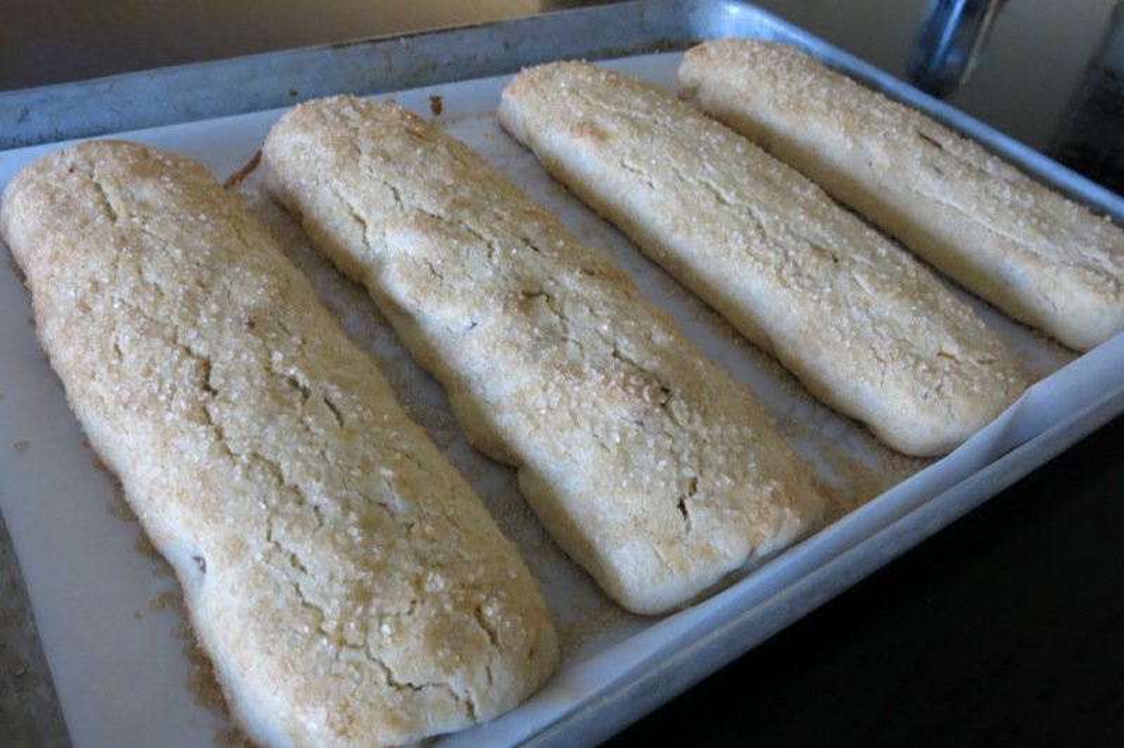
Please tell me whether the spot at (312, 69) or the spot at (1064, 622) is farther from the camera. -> The spot at (312, 69).
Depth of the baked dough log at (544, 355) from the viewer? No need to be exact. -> About 45 cm.
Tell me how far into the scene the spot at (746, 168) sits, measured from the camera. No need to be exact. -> About 55 cm.
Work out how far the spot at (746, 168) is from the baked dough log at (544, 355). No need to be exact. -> About 15 cm.
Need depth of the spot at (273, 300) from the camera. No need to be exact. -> About 46 cm.
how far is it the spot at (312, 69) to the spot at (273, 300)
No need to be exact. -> About 17 cm.
